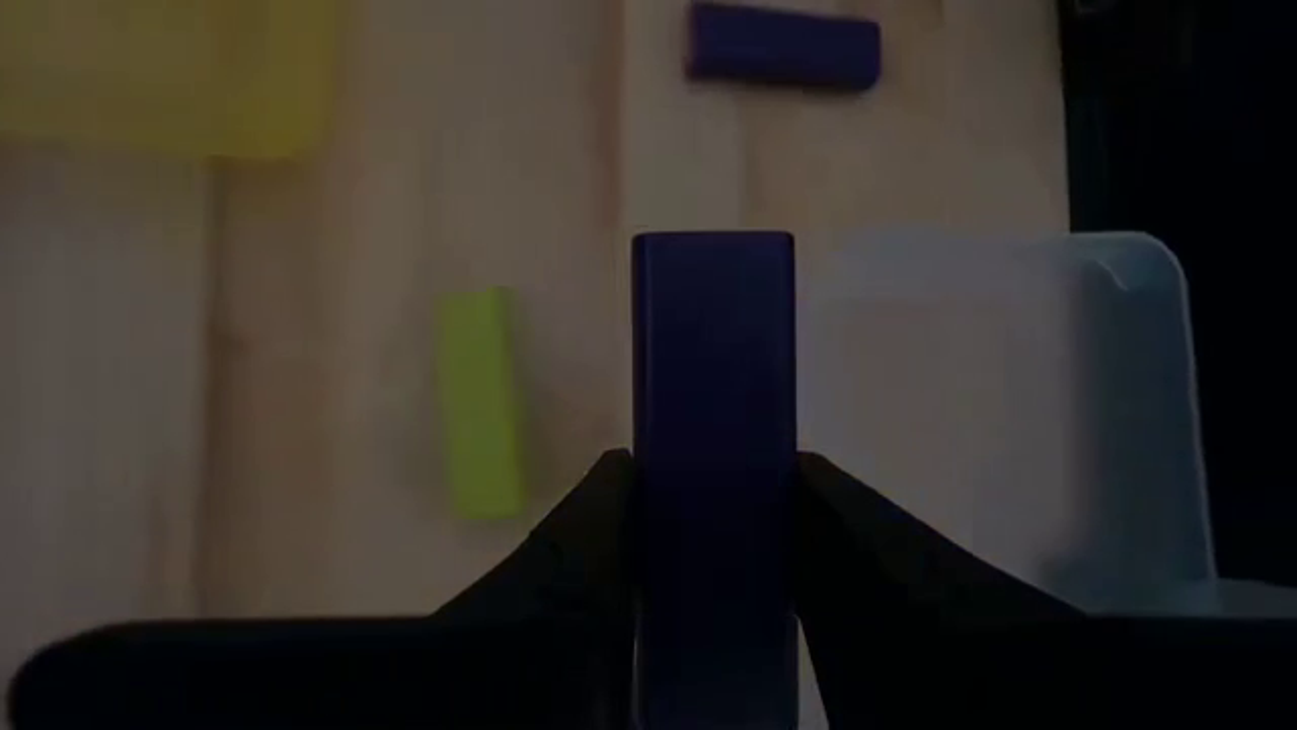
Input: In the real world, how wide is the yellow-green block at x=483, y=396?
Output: 1.0 in
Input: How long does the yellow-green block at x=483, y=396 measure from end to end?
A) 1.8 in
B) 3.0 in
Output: B) 3.0 in
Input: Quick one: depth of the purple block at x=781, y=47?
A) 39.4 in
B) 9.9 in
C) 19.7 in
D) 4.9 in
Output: B) 9.9 in
